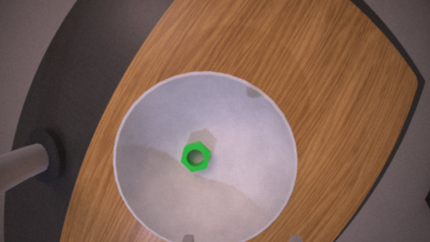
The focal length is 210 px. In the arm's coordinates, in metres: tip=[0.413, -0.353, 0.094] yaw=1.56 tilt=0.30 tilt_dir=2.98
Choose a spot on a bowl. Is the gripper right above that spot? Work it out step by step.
Bowl: at (232, 174)
Spot straight below the gripper: (228, 173)
Offset right in the image ≈ 0.005 m
Offset up in the image ≈ -0.001 m
Image right, in the arm's axes = (cos(yaw), sin(yaw)) = (cos(1.56), sin(1.56)) = (0.011, 1.000)
Image up, in the arm's axes = (-sin(yaw), cos(yaw)) = (-1.000, 0.011)
Move = offset right × image right + offset up × image up = 0.005 × (0.011, 1.000) + (-0.001) × (-1.000, 0.011) = (0.001, 0.005) m
Goal = tip + move = (0.413, -0.353) + (0.001, 0.005) = (0.414, -0.348) m
Length of the move = √(0.001² + 0.005²) = 0.005 m
Lined up (within 0.02 m)? 0.005 < 0.02, so yes
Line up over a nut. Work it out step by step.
Nut: at (191, 163)
Spot straight below the gripper: (228, 173)
Offset right in the image ≈ -0.046 m
Offset up in the image ≈ 0.014 m
Image right, in the arm's axes = (cos(yaw), sin(yaw)) = (cos(1.56), sin(1.56)) = (0.011, 1.000)
Image up, in the arm's axes = (-sin(yaw), cos(yaw)) = (-1.000, 0.011)
Move = offset right × image right + offset up × image up = -0.046 × (0.011, 1.000) + 0.014 × (-1.000, 0.011) = (-0.015, -0.046) m
Goal = tip + move = (0.413, -0.353) + (-0.015, -0.046) = (0.398, -0.399) m
Length of the move = √((-0.015)² + (-0.046)²) = 0.048 m
Lined up before moving (within 0.02 m)? 0.048 ≥ 0.02, so no
